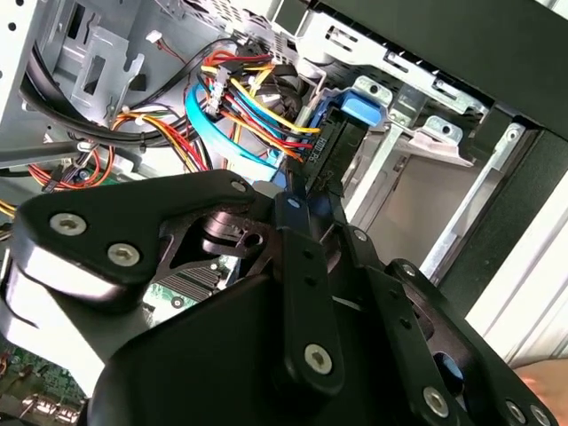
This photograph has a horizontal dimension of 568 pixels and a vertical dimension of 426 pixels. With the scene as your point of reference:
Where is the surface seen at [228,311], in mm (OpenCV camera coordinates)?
(-11, 21, 74)

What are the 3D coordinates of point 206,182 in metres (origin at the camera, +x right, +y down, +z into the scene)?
(-0.023, -0.009, 0.105)

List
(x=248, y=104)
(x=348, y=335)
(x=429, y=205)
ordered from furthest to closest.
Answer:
(x=429, y=205) > (x=248, y=104) > (x=348, y=335)

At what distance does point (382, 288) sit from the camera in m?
0.095

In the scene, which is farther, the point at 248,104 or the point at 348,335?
the point at 248,104

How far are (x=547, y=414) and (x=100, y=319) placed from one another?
0.332 ft

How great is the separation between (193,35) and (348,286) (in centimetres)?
27.0

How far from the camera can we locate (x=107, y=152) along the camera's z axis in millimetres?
311

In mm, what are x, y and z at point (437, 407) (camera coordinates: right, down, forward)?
(29, 37, 65)

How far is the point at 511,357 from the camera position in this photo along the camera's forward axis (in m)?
0.367

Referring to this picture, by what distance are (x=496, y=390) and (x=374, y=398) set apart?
0.112 ft

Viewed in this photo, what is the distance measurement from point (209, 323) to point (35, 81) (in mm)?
194

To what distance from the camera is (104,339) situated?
0.205 ft

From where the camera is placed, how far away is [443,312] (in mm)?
106

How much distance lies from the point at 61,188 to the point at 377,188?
0.270 m

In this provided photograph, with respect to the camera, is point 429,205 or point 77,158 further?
point 77,158

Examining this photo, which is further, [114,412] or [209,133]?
[209,133]

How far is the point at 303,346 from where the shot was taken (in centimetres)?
6.5

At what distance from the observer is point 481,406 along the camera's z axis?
8.1 cm

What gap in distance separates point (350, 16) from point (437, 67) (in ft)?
0.127

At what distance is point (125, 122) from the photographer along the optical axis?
0.295 metres

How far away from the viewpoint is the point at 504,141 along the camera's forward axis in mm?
147

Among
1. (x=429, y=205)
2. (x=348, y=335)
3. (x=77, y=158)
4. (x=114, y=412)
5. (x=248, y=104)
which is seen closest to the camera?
(x=114, y=412)
